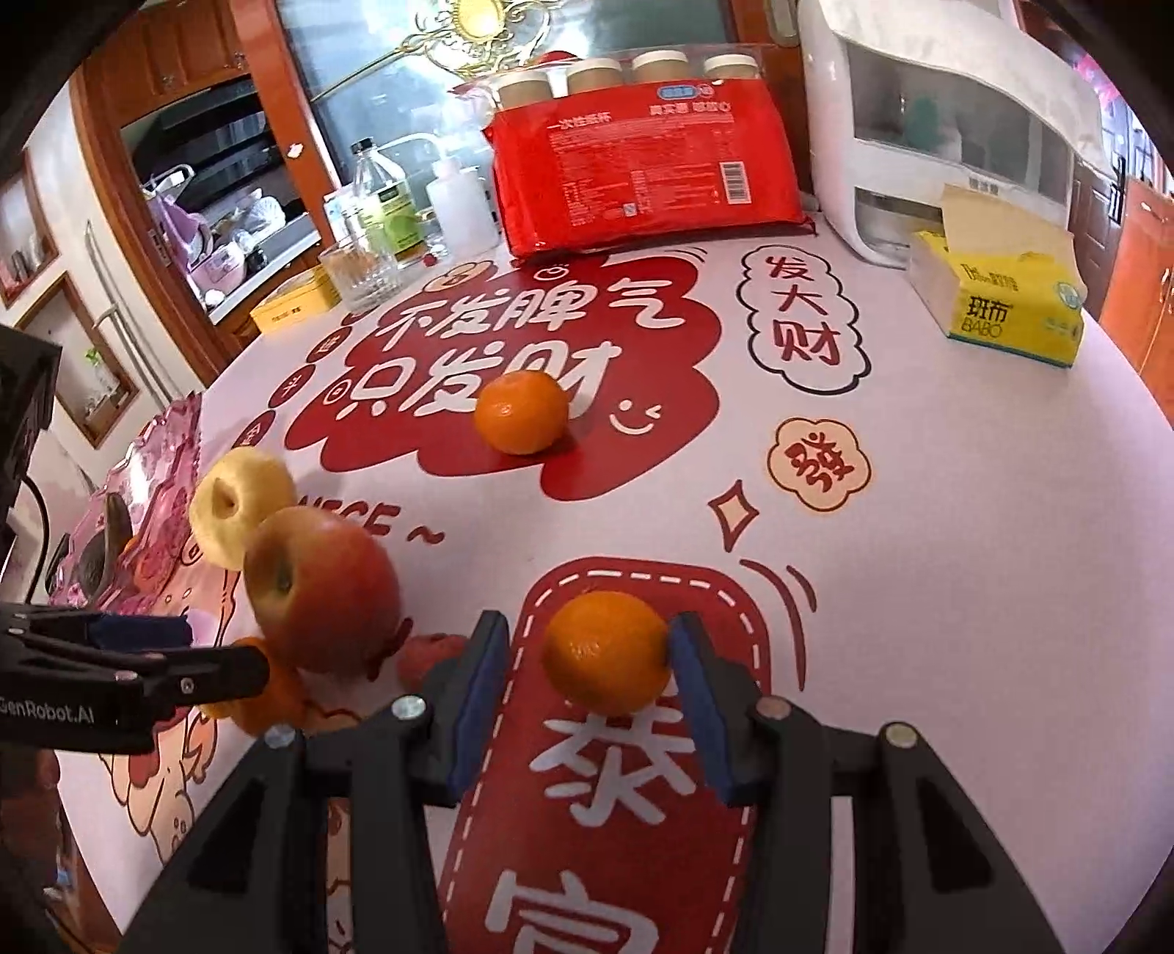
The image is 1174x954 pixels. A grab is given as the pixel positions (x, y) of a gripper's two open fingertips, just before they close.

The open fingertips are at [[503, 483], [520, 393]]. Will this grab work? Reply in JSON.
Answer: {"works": true}

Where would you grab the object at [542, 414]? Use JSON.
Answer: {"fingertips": [[459, 483], [597, 387]]}

